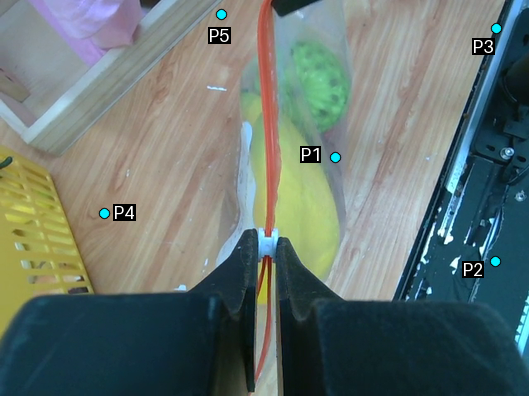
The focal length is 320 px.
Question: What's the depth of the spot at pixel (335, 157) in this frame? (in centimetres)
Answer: 38.8 cm.

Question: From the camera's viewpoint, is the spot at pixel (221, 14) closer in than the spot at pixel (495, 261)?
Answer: nope

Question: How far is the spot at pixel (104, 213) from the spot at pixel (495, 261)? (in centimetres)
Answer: Roughly 46.1 cm in a straight line.

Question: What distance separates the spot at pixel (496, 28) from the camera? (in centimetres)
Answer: Close to 39.8 cm.

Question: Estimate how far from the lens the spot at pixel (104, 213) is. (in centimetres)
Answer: 40.0 cm from the camera.

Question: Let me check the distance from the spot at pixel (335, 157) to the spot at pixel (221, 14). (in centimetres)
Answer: Approximately 25.0 cm.

